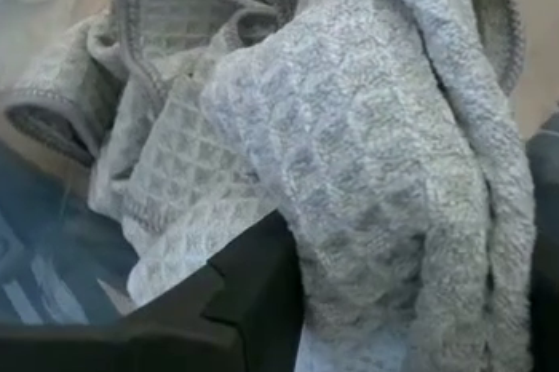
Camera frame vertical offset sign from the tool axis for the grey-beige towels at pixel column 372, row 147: Up
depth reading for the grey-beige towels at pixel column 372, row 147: 8 centimetres
